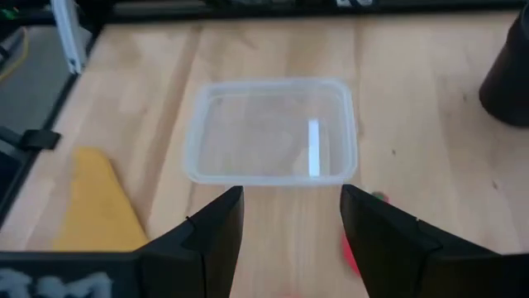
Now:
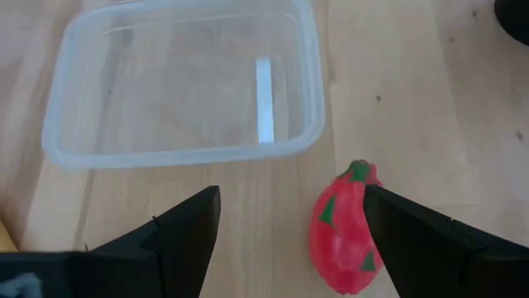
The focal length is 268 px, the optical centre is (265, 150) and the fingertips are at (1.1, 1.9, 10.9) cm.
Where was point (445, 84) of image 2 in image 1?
[442, 145]
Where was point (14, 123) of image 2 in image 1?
[143, 149]
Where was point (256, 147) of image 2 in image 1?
[306, 179]
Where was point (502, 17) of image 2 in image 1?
[485, 103]
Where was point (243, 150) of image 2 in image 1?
[297, 179]
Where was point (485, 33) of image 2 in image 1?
[473, 113]
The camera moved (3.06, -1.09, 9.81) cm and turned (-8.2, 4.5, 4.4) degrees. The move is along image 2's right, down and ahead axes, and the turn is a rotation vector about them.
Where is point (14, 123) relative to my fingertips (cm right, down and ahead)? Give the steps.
In image 1: (143, 149)
Lens distortion: small
Without the rotation = (143, 149) rotated by (8.2, -4.5, -4.4) degrees = (114, 120)
Shift in x = 114 - 14 = 100 px
Pixels from centre = 114 - 265 = -151 px
Depth = (focal length * move right - pixels from centre * move ahead) / shift = (268 * 3.06 - (-151) * 9.81) / 100 = (820.08 - (-1481.31)) / 100 = 2301.39 / 100 = 23.0 cm
Right of the camera: about -21.8 cm
Down from the camera: about -2.4 cm
Offset = (right, down, depth) - fingertips = (-21.8, -2.4, 23.0) - (1.1, 1.9, 10.9) = (-22.9, -4.3, 12.1) cm
Between the fingers? no
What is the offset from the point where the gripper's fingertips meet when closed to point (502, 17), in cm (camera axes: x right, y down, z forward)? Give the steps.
In image 1: (485, 103)
Lens distortion: small
Without the rotation = (485, 103) rotated by (8.2, -4.5, -4.4) degrees = (454, 50)
Shift in x = 454 - 502 = -48 px
Pixels from centre = 454 - 265 = 189 px
Depth = (focal length * move right - pixels from centre * move ahead) / shift = (268 * 3.06 - 189 * 9.81) / (-48) = (820.08 - 1854.09) / (-48) = -1034.01 / (-48) = 21.5 cm
Right of the camera: about 19.3 cm
Down from the camera: about -10.8 cm
Offset = (right, down, depth) - fingertips = (19.3, -10.8, 21.5) - (1.1, 1.9, 10.9) = (18.2, -12.7, 10.6) cm
Between the fingers? no
